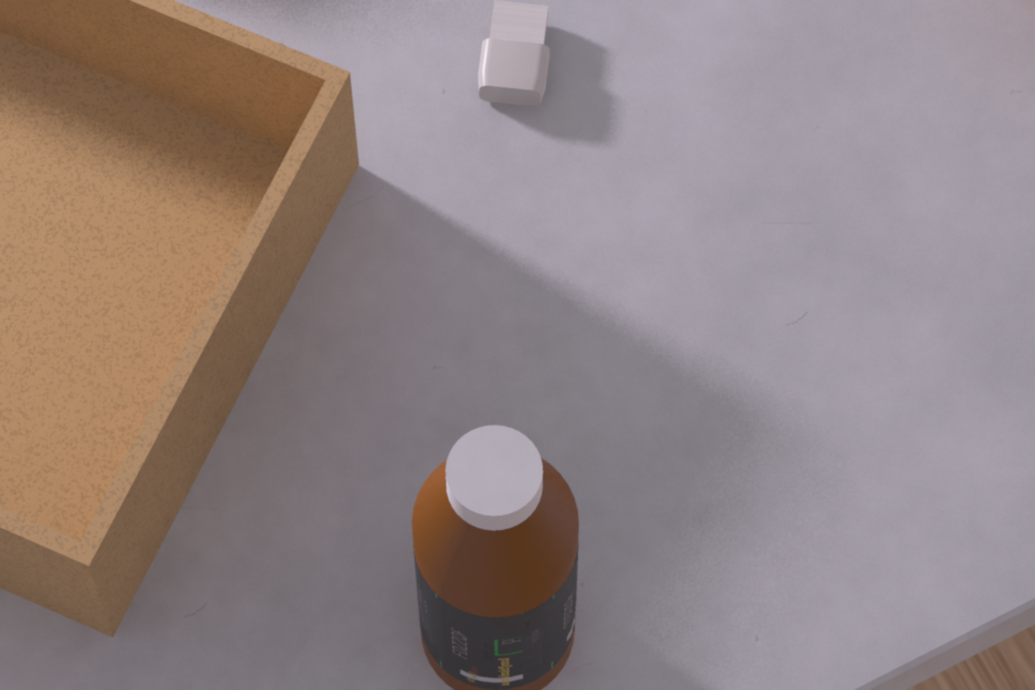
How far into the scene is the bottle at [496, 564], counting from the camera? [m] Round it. 1.1 metres.
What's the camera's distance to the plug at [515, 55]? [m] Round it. 1.3 metres.
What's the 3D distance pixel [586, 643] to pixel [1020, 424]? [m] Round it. 0.2 metres.
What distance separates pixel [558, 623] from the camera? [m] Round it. 1.2 metres.
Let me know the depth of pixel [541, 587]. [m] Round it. 1.1 metres.
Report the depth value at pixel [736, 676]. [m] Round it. 1.2 metres.
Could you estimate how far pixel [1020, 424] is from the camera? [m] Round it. 1.3 metres.
